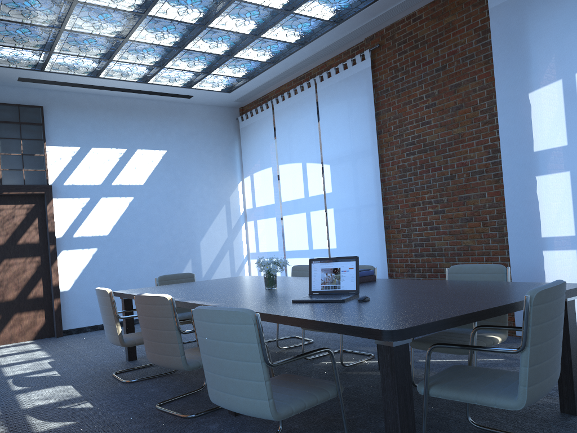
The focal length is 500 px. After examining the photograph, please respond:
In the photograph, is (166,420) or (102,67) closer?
(166,420)

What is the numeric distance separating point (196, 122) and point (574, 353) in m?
7.90

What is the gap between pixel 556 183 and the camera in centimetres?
489

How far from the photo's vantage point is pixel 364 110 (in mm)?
7042

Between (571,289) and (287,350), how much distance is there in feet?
10.8

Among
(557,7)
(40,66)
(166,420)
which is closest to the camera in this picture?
(166,420)

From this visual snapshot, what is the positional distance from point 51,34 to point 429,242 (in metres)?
5.38

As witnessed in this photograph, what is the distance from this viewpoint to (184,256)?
9285mm

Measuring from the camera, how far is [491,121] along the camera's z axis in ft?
18.1

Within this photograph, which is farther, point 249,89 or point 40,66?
point 249,89

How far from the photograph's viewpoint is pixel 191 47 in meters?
6.92

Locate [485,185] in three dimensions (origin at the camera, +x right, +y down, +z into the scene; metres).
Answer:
(2.22, -0.57, 5.62)

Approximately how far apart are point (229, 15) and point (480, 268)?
13.9 feet

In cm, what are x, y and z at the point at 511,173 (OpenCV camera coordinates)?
(236, -66, 527)

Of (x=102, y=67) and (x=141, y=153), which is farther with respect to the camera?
(x=141, y=153)

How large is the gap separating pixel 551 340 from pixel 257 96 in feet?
25.9

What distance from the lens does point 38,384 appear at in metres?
5.00

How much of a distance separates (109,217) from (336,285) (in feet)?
20.0

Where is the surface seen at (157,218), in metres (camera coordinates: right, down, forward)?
(-2.37, -0.32, 9.03)

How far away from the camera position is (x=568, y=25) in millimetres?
4714

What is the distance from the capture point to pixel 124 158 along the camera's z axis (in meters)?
8.76

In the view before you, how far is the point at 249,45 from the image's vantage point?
703 centimetres

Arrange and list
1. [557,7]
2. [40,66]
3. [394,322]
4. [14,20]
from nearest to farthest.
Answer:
[394,322]
[557,7]
[14,20]
[40,66]
